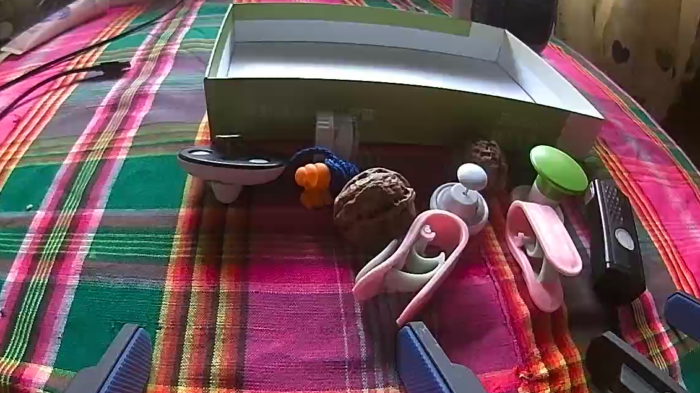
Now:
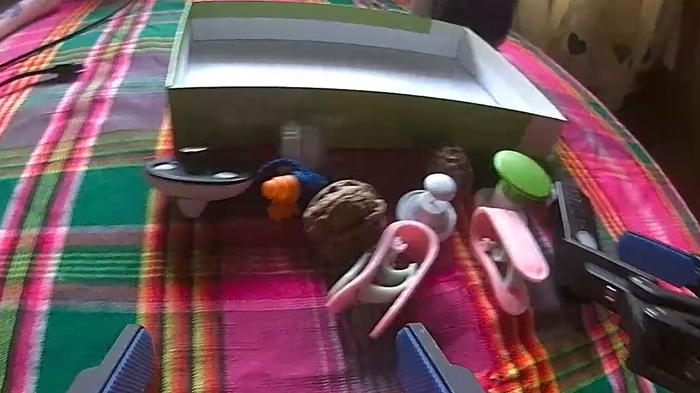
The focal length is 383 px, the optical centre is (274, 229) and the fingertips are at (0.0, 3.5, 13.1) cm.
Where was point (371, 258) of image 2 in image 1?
[399, 245]
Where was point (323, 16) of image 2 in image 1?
[363, 19]
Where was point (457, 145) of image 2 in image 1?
[492, 140]
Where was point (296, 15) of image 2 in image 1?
[337, 18]
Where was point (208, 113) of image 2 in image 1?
[245, 104]
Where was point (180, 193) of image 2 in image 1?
[212, 176]
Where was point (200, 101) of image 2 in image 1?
[236, 92]
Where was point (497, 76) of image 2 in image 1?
[536, 76]
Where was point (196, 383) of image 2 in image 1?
[214, 360]
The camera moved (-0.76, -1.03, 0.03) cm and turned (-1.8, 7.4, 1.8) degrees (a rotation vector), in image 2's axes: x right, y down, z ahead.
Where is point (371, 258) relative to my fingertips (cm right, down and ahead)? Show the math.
In image 1: (399, 245)
Lens distortion: small
With the camera's turn undone = (399, 245) rotated by (1.8, -7.4, -1.8) degrees = (346, 230)
Parallax in y = 230 - 258 = -28 px
Pixels from centre = 230 - 229 = 1 px
Depth = (focal length · move down - pixels from centre · move ahead) / parallax = (383 · (-1.03) - 1 · 0.03) / (-28) = (-394.49 - 0.03) / (-28) = -394.52 / (-28) = 14.1 cm
Right of the camera = (x - centre x) · depth / focal length = (371 - 274) · 14.1 / 383 = 3.6 cm
Down from the camera = (y - centre y) · depth / focal length = (258 - 229) · 14.1 / 383 = 1.1 cm
From the fingertips = (right, down, depth) - fingertips = (3.6, 1.1, 14.1) - (0.0, 3.5, 13.1) = (3.6, -2.4, 1.0) cm
Would closing now pinch that exact spot? no
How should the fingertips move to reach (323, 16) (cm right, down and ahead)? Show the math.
In image 1: (363, 19)
Lens distortion: too large to triangulate
Estimated depth ≈ 26.8 cm
Right of the camera ≈ 3.9 cm
Down from the camera ≈ -16.9 cm
From the fingertips = (right, down, depth) - fingertips = (3.9, -16.9, 26.8) - (0.0, 3.5, 13.1) = (3.9, -20.4, 13.7) cm
Would closing now pinch that exact spot? no
